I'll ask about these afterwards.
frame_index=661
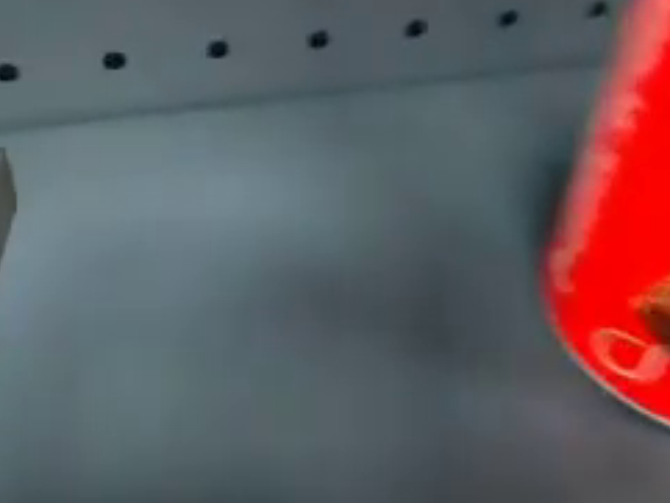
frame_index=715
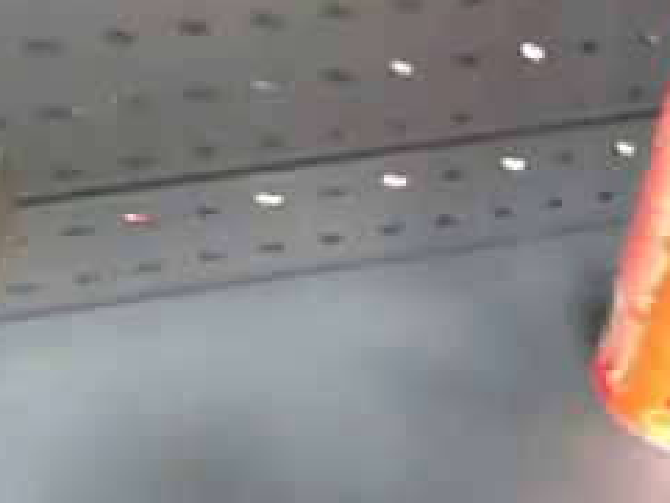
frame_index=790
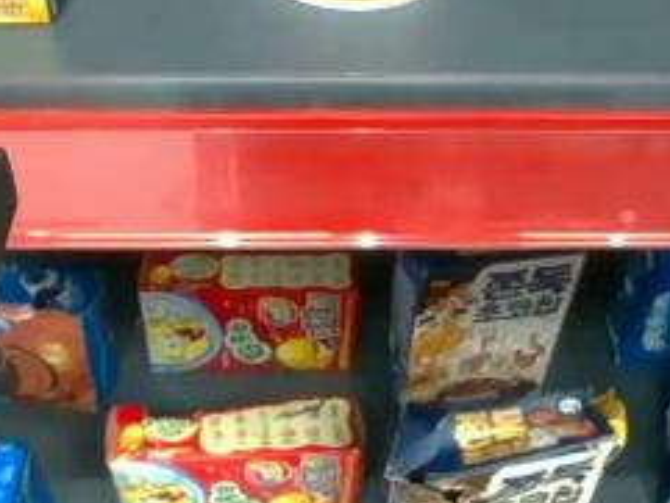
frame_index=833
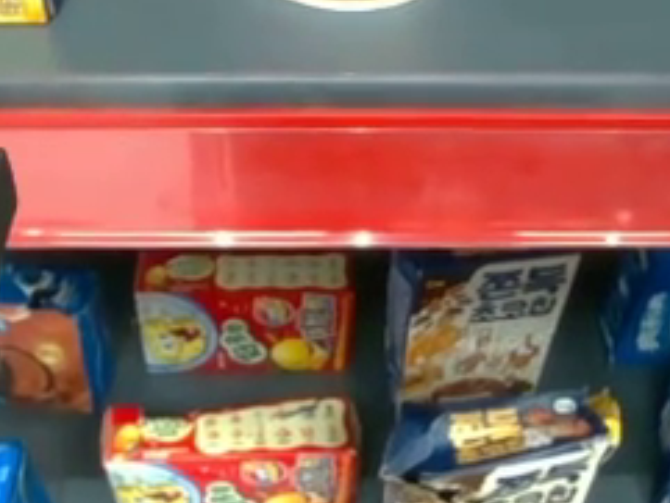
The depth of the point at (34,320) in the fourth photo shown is 585 mm.
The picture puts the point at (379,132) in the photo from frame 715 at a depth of 345 mm.
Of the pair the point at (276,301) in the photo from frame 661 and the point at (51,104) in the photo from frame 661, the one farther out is the point at (51,104) in the photo from frame 661.
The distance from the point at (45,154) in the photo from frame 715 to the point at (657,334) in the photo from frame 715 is 215 mm.
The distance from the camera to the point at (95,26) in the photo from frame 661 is 202 mm.
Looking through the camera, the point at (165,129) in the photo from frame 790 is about 252 mm away.
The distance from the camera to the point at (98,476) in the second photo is 300 mm.
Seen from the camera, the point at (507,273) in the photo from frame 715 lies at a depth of 380 mm.
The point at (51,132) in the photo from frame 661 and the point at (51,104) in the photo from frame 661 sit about 7 mm from each other.
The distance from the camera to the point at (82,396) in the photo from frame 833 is 625 mm.
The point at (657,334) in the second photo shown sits 295 mm from the camera.
